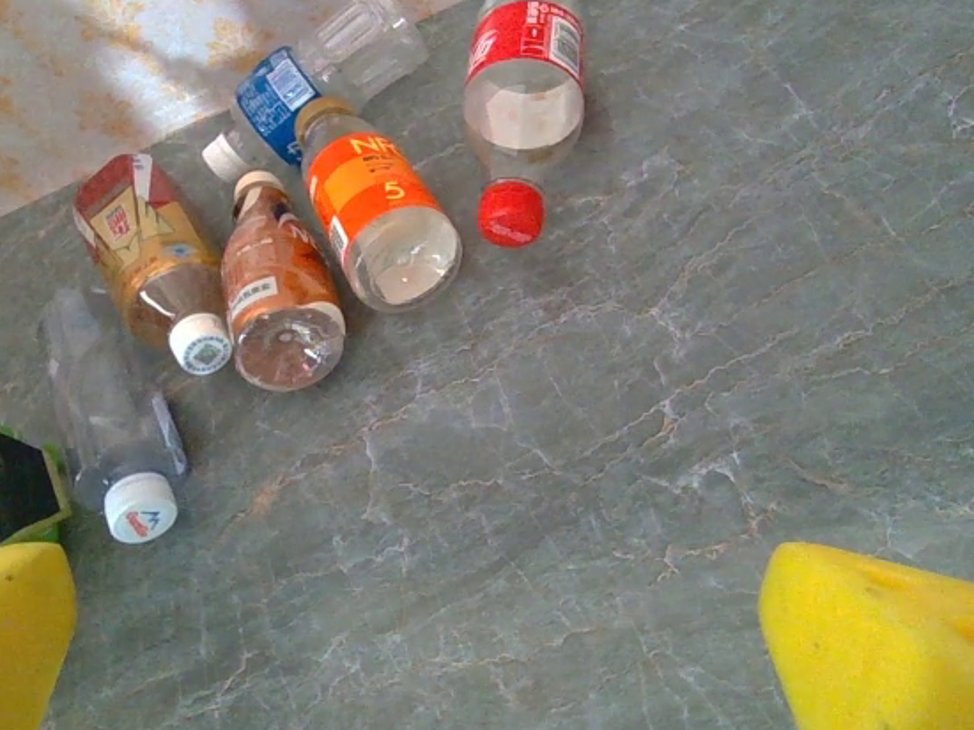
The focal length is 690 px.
Prompt: Suppose the picture is drawn on a screen starting at its bottom row. Which shows up first, the red cap near (510,206) or the white cap near (142,511)?
[1] the white cap
[2] the red cap
Response: [1]

Prompt: From the camera's view, to which side is the red cap near (510,206) displaced from the gripper, left or right?
[1] left
[2] right
Response: [2]

Prompt: Would the white cap near (142,511) be cut away before the middle if you cropped the photo bit by bit from its left side?
[1] yes
[2] no
Response: [1]

Prompt: When the white cap near (142,511) is pulled away from the red cap near (510,206), which side of the white cap near (142,511) goes last, right or left?
[1] right
[2] left
Response: [1]

